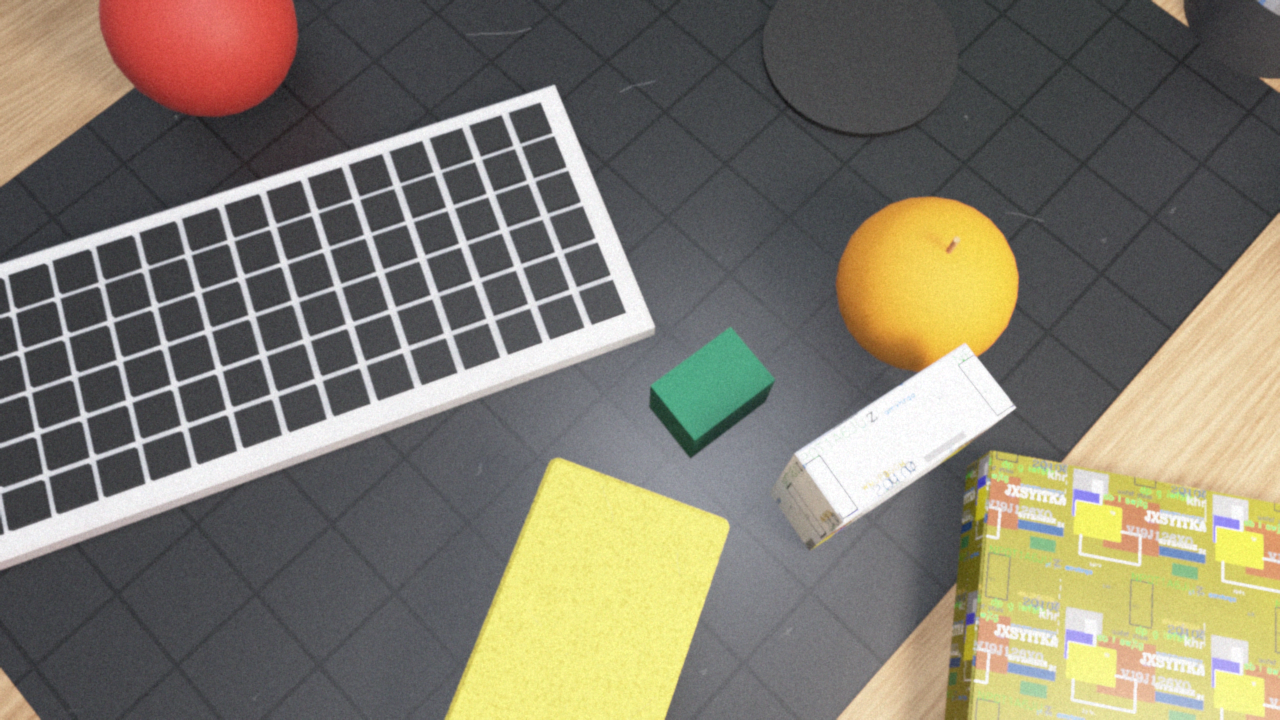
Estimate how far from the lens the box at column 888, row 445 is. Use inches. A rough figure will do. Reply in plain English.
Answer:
Roughly 14in from the viewpoint.
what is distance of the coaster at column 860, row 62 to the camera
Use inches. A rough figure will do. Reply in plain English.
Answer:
Roughly 19in.
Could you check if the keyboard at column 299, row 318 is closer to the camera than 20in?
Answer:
Yep
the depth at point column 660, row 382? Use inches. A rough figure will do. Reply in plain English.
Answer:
It's 16in away.
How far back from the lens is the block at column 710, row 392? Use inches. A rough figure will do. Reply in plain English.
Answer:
Close to 16in.
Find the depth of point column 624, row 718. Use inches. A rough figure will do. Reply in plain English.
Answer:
Around 14in.
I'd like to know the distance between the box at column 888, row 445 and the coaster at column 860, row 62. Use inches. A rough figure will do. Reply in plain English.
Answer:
I'd say 9in.
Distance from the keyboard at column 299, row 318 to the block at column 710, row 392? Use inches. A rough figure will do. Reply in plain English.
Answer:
Estimated: 7in.
